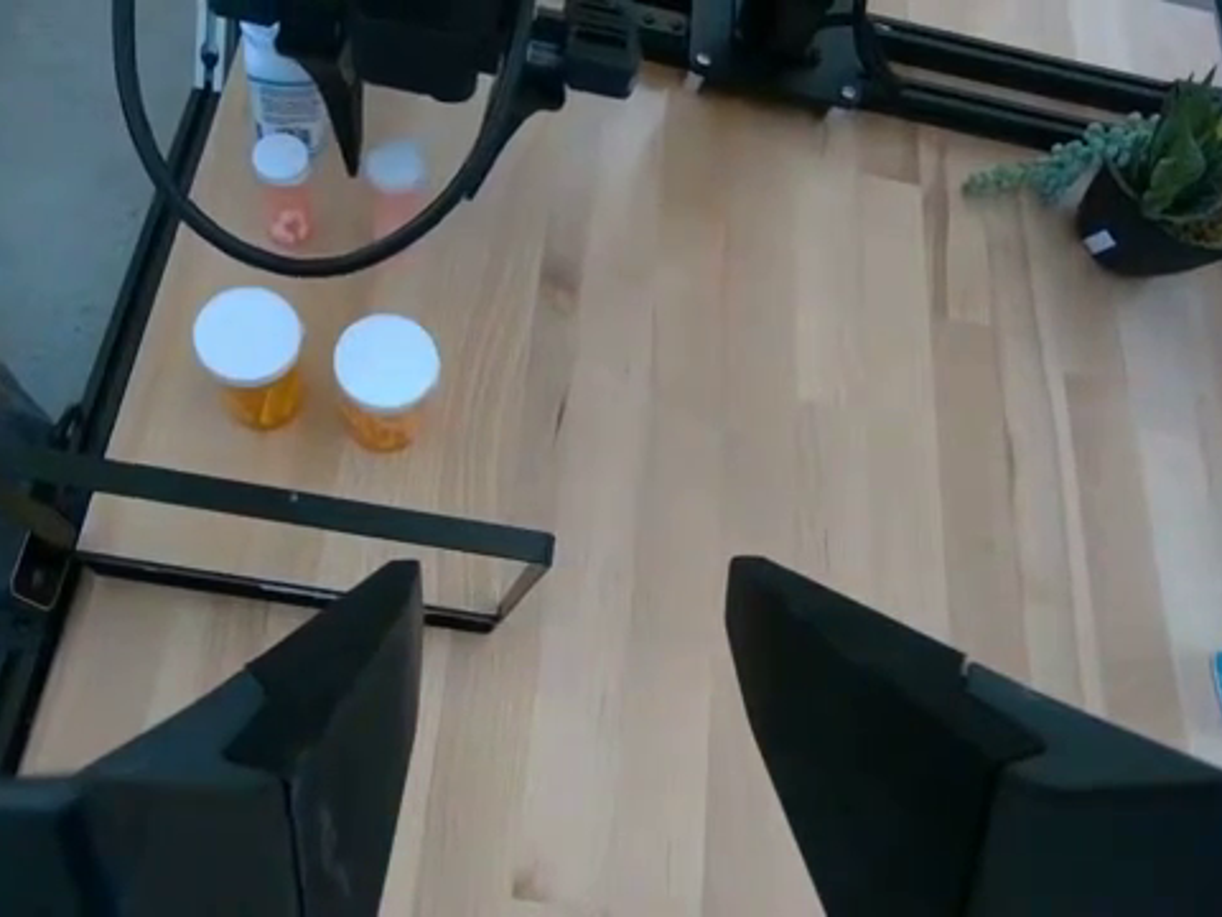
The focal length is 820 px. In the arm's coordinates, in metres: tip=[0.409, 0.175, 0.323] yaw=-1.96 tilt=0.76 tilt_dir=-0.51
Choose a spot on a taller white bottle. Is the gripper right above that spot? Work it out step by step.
Taller white bottle: at (283, 98)
Going straight down, the gripper lands at: (451, 735)
Gap right in the picture: about -0.101 m
Gap up in the picture: about 0.304 m
Picture right, in the arm's axes = (cos(yaw), sin(yaw)) = (cos(-1.96), sin(-1.96)) = (-0.379, -0.925)
Picture up, in the arm's axes = (-sin(yaw), cos(yaw)) = (0.925, -0.379)
Move = gap right * picture right + gap up * picture up = -0.101 * (-0.379, -0.925) + 0.304 * (0.925, -0.379) = (0.319, -0.022) m
Goal = tip + move = (0.409, 0.175) + (0.319, -0.022) = (0.728, 0.153) m
Length of the move = sqrt(0.319^2 + (-0.022)^2) = 0.320 m
Lined up (within 0.02 m)? 0.320 >= 0.02, so no
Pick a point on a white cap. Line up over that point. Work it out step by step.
White cap: at (250, 329)
Going straight down, the gripper lands at: (451, 735)
Gap right in the picture: about -0.097 m
Gap up in the picture: about 0.157 m
Picture right, in the arm's axes = (cos(yaw), sin(yaw)) = (cos(-1.96), sin(-1.96)) = (-0.379, -0.925)
Picture up, in the arm's axes = (-sin(yaw), cos(yaw)) = (0.925, -0.379)
Move = gap right * picture right + gap up * picture up = -0.097 * (-0.379, -0.925) + 0.157 * (0.925, -0.379) = (0.182, 0.030) m
Goal = tip + move = (0.409, 0.175) + (0.182, 0.030) = (0.591, 0.205) m
Length of the move = sqrt(0.182^2 + 0.030^2) = 0.184 m
Lined up to begin with (within 0.02 m)? 0.184 >= 0.02, so no
